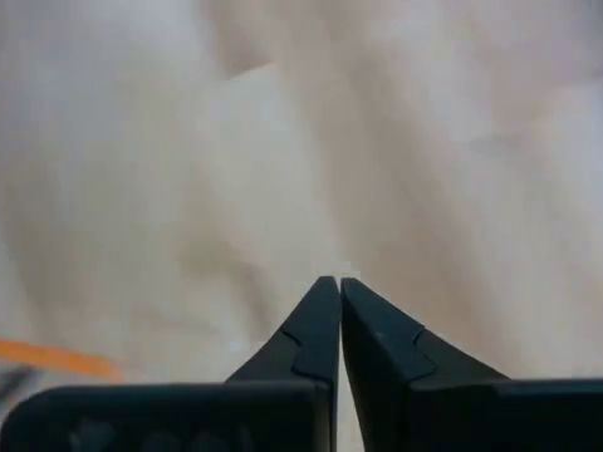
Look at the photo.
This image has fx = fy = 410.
Tell me the distance from the camera to the surface at (277, 78).
A. 107.9 cm
B. 50.2 cm
C. 23.4 cm
C. 23.4 cm
What's the distance from my viewpoint to the surface at (127, 191)?
A. 39.3 cm
B. 65.0 cm
C. 23.8 cm
D. 14.4 cm
C. 23.8 cm
What is the depth value of the surface at (225, 94)?
A. 15.4 cm
B. 56.2 cm
C. 23.7 cm
D. 36.5 cm
C. 23.7 cm
Range to the surface at (211, 222)?
A. 22.9 cm
B. 44.4 cm
A. 22.9 cm
Tell me the distance from the camera to the surface at (151, 324).
A. 9.1 cm
B. 14.4 cm
C. 35.7 cm
D. 22.7 cm
D. 22.7 cm
Estimate the camera's range to the surface at (230, 236).
A. 42.0 cm
B. 22.6 cm
B. 22.6 cm
Depth to the surface at (243, 84), please.
A. 12.6 cm
B. 23.6 cm
B. 23.6 cm
